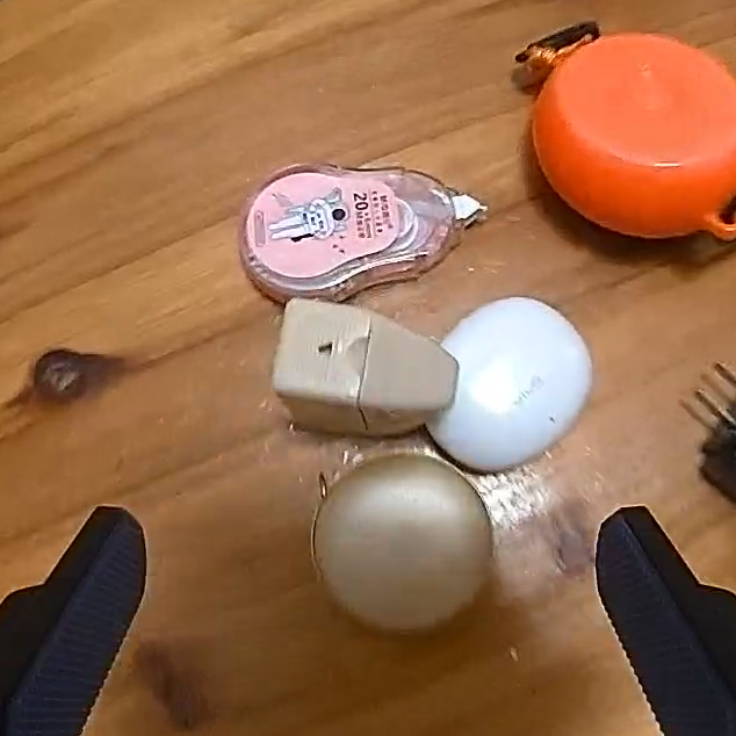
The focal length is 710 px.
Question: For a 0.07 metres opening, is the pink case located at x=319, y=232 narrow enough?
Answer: yes

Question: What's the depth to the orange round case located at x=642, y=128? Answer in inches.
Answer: About 7.8 inches.

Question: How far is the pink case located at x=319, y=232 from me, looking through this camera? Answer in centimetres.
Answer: Estimated at 22.3 centimetres.

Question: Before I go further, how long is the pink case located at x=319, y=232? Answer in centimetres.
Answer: around 7.0 centimetres

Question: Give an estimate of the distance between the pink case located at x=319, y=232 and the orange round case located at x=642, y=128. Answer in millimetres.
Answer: 106 millimetres

